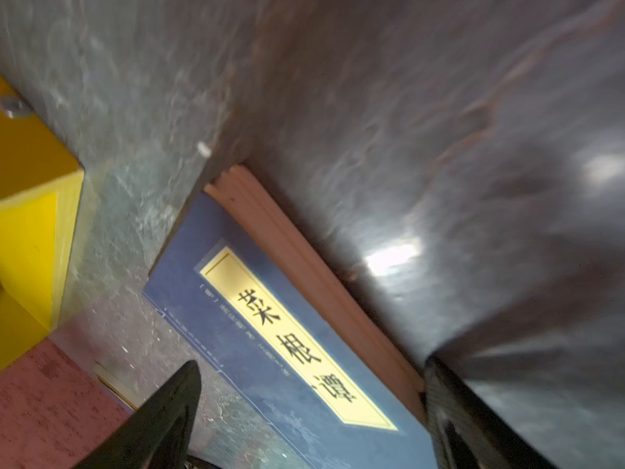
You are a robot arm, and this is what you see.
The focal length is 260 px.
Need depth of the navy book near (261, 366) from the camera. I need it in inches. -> About 4.8 inches from the camera.
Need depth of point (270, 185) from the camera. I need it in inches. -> About 3.4 inches from the camera.
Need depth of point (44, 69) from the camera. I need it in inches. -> About 4.1 inches from the camera.
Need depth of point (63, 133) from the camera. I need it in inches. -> About 4.9 inches from the camera.
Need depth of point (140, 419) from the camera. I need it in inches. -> About 2.7 inches from the camera.
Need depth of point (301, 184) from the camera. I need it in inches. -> About 3.2 inches from the camera.
